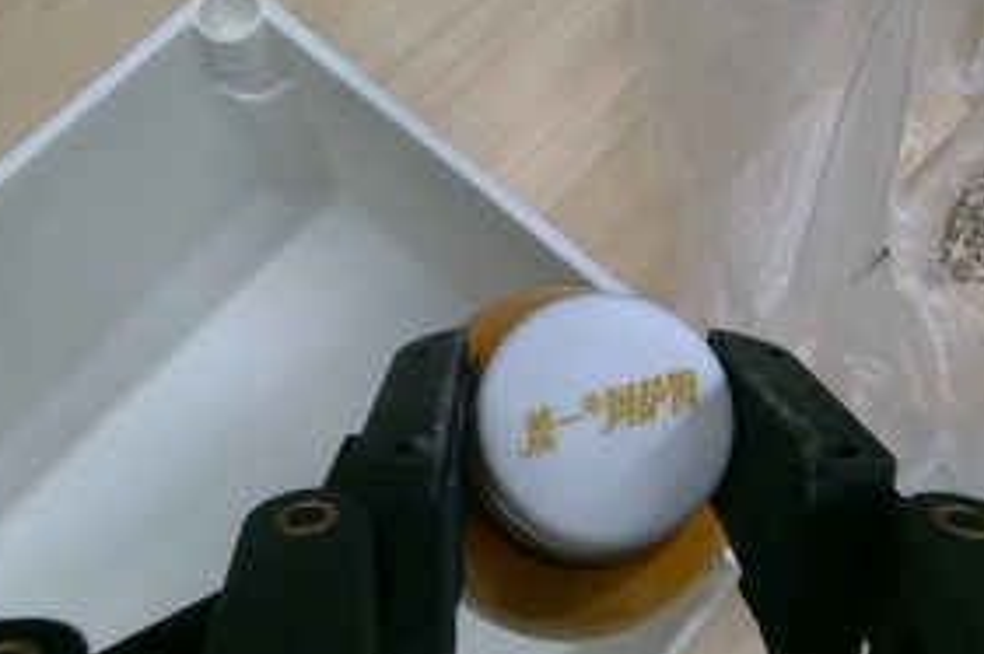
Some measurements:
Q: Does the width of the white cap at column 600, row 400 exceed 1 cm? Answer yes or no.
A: yes
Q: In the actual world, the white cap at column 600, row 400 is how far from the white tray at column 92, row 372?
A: 0.219 m or so.
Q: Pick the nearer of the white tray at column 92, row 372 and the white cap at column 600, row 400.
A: Closer: the white cap
